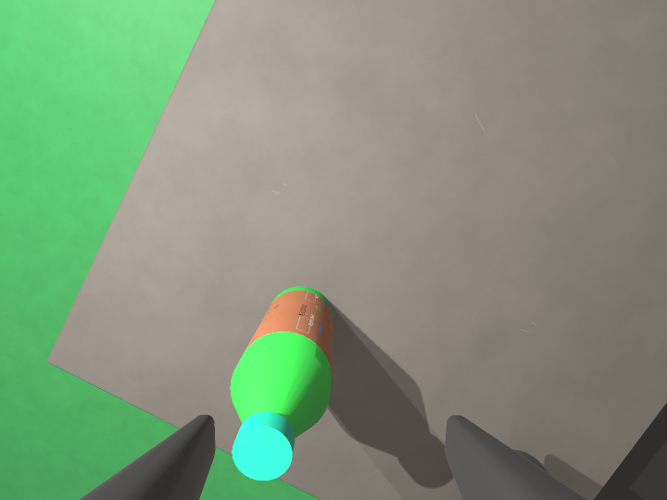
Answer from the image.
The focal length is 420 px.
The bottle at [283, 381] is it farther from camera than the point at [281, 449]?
Yes
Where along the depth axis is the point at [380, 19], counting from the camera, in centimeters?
36.7
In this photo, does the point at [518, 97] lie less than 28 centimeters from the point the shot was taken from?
No
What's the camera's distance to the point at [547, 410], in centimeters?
42.4
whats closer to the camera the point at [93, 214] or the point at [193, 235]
point at [193, 235]
